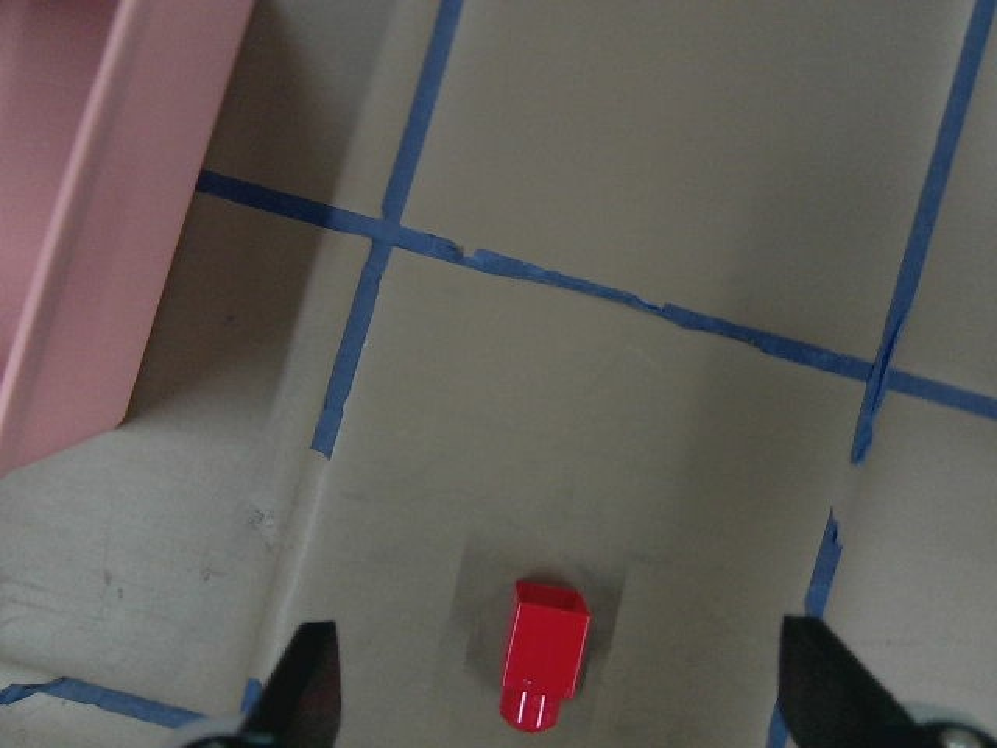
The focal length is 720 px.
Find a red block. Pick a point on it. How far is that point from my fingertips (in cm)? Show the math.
Where the fingertips would meet: pixel (554, 635), depth ≈ 16.0 cm
Red block: pixel (552, 616), depth ≈ 29.5 cm
Ahead = object depth − fingertip depth = 29.5 − 16.0 = 13.5 cm
Right of the fingertips ≈ 0.9 cm
Down from the fingertips ≈ 4.1 cm
Distance = √(ahead² + right² + down²) = √(13.5² + 0.9² + 4.1²) = 14.1 cm
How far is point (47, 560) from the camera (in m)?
0.32
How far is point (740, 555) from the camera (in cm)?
32.8
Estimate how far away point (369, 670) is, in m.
0.33
